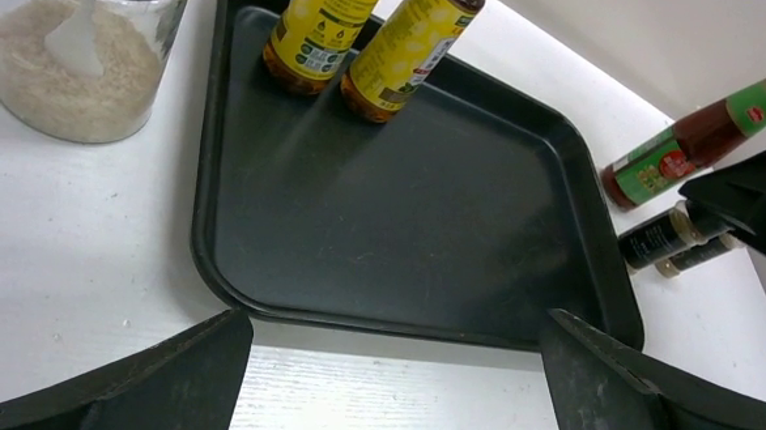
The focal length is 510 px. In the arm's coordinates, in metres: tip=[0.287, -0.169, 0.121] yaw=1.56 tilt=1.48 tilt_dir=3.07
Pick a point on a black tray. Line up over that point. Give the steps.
Black tray: pixel (451, 221)
Going straight down, the gripper lands at: (252, 411)
Gap right in the picture ≈ 0.114 m
Gap up in the picture ≈ 0.152 m
Picture right, in the arm's axes = (cos(yaw), sin(yaw)) = (cos(1.56), sin(1.56)) = (0.011, 1.000)
Picture up, in the arm's axes = (-sin(yaw), cos(yaw)) = (-1.000, 0.011)
Move = gap right · picture right + gap up · picture up = 0.114 · (0.011, 1.000) + 0.152 · (-1.000, 0.011) = (-0.151, 0.116) m
Target = tip + move = (0.287, -0.169) + (-0.151, 0.116) = (0.136, -0.053) m
Length of the move = √((-0.151)² + 0.116²) = 0.190 m
Lined up already (within 0.02 m)? 0.190 ≥ 0.02, so no
